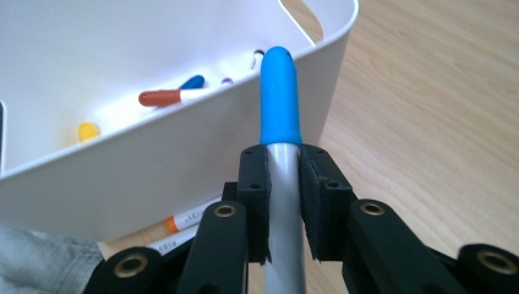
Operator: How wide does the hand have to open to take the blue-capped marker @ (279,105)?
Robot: Something like 0.014 meters.
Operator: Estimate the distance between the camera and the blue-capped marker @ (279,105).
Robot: Estimated at 0.098 meters.
